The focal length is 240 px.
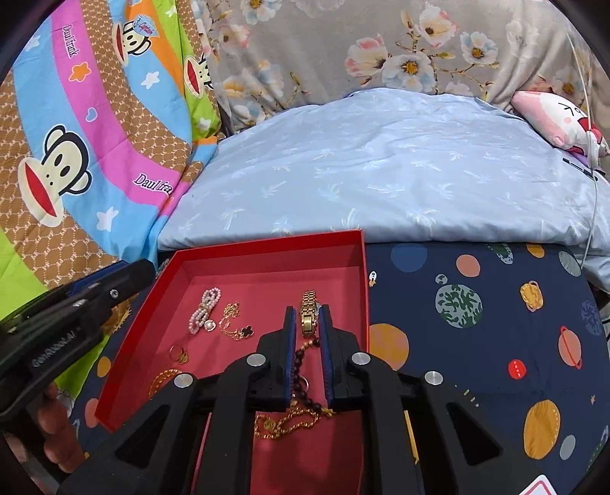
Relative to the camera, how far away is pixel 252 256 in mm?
269

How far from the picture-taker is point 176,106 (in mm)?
526

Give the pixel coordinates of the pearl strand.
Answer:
(204, 310)

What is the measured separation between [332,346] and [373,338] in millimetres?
120

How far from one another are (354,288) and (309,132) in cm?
54.7

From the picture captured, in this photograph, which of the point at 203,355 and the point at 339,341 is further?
the point at 203,355

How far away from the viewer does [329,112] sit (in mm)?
747

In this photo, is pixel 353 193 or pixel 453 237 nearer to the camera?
pixel 453 237

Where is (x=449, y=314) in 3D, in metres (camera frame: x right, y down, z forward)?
(0.133, 0.054, 0.186)

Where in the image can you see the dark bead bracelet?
[299,371]

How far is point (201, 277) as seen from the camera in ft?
1.00

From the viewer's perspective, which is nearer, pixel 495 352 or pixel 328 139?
pixel 495 352

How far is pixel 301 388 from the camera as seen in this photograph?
0.17 metres

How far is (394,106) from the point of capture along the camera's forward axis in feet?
2.22

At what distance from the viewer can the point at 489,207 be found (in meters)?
0.23

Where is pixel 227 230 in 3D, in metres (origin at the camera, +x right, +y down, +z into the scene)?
(-0.109, -0.035, 0.317)

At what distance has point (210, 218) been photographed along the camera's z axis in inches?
13.90

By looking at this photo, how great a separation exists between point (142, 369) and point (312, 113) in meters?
0.90

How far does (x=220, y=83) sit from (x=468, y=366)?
111.3cm
